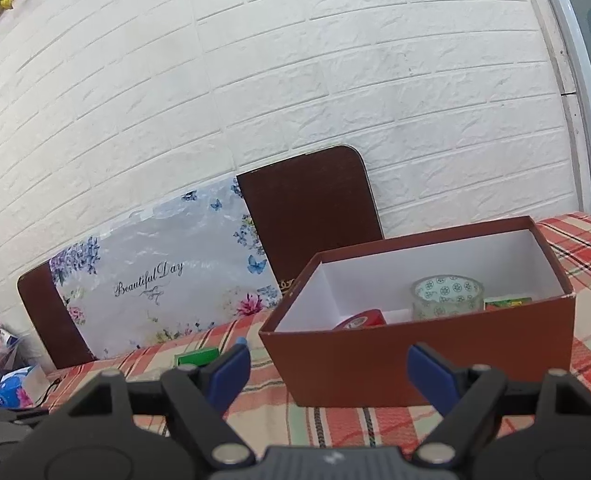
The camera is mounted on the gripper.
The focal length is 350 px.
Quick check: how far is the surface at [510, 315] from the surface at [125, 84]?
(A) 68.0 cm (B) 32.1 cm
A
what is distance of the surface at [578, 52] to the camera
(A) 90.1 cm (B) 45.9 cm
B
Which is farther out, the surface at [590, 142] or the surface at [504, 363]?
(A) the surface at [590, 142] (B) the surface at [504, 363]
A
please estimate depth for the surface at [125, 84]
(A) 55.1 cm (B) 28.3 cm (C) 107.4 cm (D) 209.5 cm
A
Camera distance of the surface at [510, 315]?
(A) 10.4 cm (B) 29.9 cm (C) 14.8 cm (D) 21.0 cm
D
